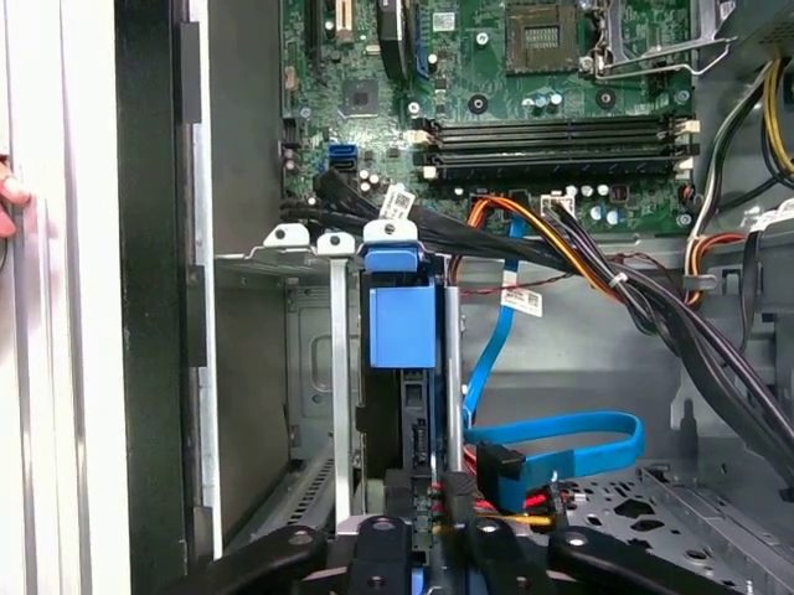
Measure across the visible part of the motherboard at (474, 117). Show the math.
Actual size: about 24.0 cm
Edge pixels: (284, 117), (694, 117)
Size in pixels = 694 - 284 = 410 px
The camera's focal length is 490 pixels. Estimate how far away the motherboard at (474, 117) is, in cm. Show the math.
Depth = focal length * actual size / size in pixels = 490 * 24.0 / 410 = 28.7 cm
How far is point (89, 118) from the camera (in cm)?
33.7
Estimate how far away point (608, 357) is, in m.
0.310
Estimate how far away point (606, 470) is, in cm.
16.9
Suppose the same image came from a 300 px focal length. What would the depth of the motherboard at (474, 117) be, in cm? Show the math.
Depth = focal length * actual size / size in pixels = 300 * 24.0 / 410 = 17.6 cm
